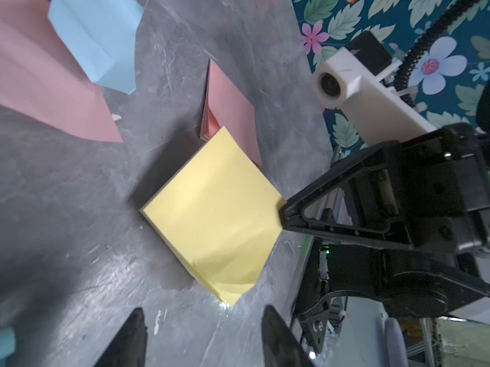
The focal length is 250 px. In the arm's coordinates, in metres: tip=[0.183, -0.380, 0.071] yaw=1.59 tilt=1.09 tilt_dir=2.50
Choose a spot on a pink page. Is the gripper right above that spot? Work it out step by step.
Pink page: pixel (41, 82)
Going straight down, the gripper lands at: (122, 303)
Error right in the image ≈ -0.058 m
Error up in the image ≈ 0.086 m
Image right, in the arm's axes = (cos(yaw), sin(yaw)) = (cos(1.59), sin(1.59)) = (-0.019, 1.000)
Image up, in the arm's axes = (-sin(yaw), cos(yaw)) = (-1.000, -0.019)
Move = error right * image right + error up * image up = -0.058 * (-0.019, 1.000) + 0.086 * (-1.000, -0.019) = (-0.085, -0.060) m
New position = tip + move = (0.183, -0.380) + (-0.085, -0.060) = (0.098, -0.440) m
Length of the move = sqrt((-0.085)^2 + (-0.060)^2) = 0.104 m
Lined up (within 0.02 m)? 0.104 >= 0.02, so no
